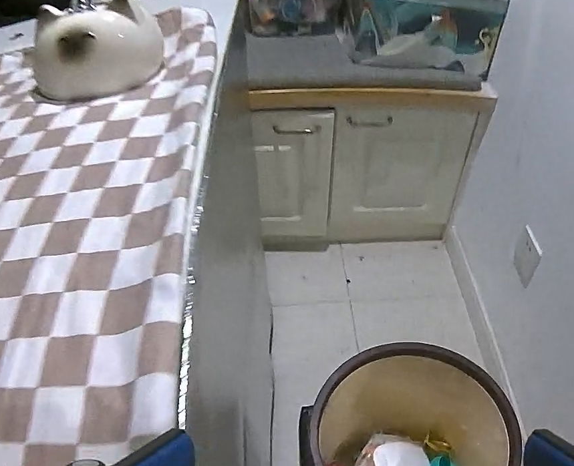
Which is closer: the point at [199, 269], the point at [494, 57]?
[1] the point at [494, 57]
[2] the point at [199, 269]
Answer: 2
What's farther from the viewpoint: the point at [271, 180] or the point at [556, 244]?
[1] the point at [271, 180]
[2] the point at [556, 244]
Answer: 1
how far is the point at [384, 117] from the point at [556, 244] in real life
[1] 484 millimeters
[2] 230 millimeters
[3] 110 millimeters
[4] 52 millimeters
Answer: 1
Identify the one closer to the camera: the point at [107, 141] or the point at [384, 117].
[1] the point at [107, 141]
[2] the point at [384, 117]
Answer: 1
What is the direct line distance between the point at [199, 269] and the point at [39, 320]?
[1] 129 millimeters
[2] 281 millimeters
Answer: 1
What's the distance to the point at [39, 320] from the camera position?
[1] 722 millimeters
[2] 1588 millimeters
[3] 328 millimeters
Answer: 3
